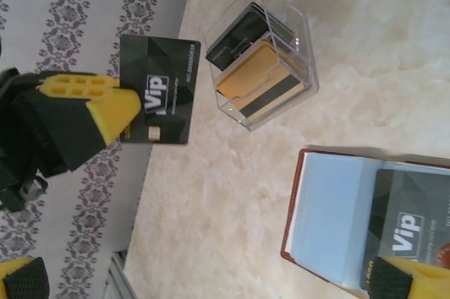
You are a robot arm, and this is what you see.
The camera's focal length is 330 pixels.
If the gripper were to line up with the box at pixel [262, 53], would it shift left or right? Right.
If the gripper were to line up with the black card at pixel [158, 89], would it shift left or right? Left.
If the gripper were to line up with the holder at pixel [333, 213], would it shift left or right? Right.
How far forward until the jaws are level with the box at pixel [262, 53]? 25.6 centimeters.
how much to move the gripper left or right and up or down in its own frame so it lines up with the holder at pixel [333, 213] 9.9 centimeters right, 8.6 centimeters down.
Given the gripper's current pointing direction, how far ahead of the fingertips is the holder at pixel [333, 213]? 14.3 centimeters.
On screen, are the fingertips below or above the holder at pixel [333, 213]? Below.
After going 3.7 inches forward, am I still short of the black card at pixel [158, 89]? Yes.
